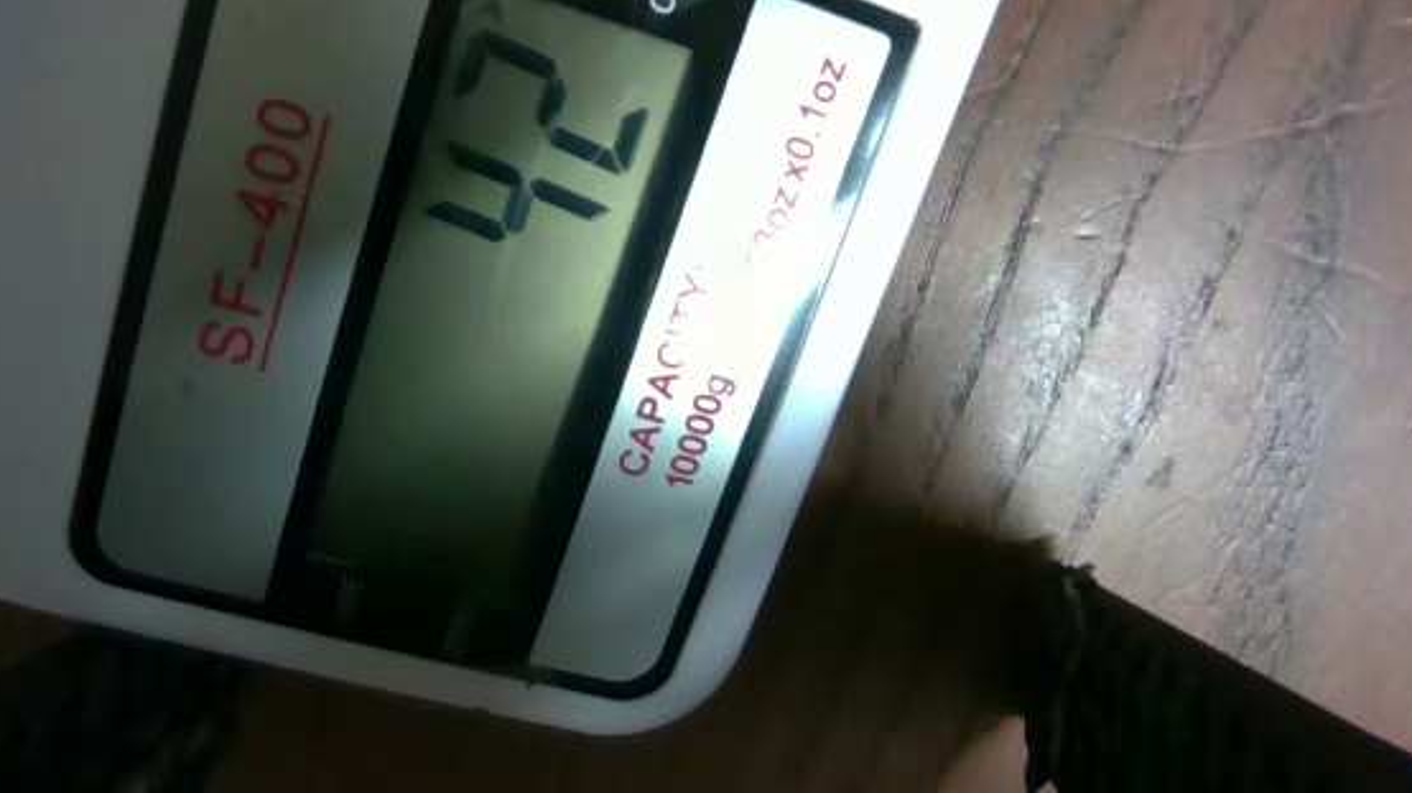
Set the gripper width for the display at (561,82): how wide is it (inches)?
0.8

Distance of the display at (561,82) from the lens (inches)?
2.8

